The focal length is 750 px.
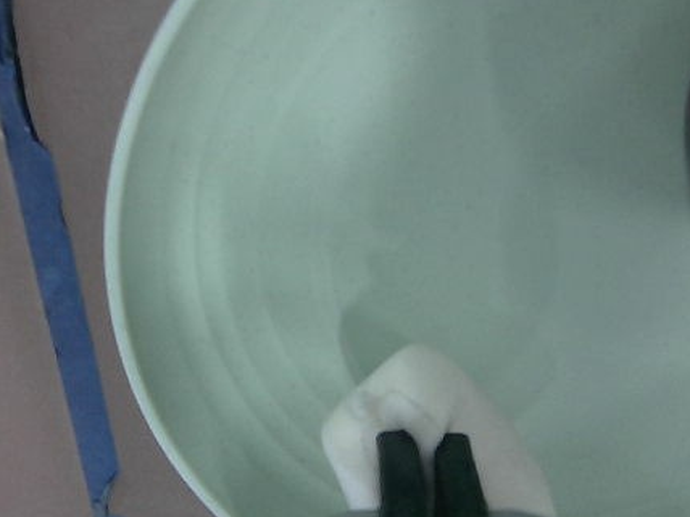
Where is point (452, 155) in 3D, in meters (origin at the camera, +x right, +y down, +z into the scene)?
(0.024, -0.023, 0.165)

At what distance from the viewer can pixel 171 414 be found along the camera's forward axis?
0.17 meters

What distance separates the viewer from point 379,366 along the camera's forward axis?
17.6 cm

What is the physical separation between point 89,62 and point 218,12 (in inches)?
1.62

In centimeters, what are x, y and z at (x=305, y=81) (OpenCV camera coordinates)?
(-0.8, -3.7, 15.5)

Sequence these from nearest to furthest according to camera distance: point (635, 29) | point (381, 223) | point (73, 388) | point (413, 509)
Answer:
point (413, 509)
point (635, 29)
point (381, 223)
point (73, 388)

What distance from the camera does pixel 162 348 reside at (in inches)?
6.57

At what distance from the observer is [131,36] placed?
0.16 metres

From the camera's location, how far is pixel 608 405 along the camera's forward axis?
0.19m

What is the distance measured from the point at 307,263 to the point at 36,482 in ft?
0.34

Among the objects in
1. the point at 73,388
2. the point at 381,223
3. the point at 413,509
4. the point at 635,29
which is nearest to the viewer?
the point at 413,509

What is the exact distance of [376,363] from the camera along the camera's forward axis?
188 millimetres

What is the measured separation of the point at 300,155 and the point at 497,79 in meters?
0.05

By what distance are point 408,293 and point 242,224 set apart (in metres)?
0.04

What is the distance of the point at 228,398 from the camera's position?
0.18 m

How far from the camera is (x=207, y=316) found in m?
0.17

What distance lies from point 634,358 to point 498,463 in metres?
0.05

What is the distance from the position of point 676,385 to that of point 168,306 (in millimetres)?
128

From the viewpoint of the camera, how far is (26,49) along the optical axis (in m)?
0.16

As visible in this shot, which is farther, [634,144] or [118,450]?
[118,450]

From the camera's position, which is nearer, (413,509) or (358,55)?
(413,509)

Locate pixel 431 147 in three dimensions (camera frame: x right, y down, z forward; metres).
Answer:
(0.019, -0.025, 0.164)

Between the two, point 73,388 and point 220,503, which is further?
point 73,388
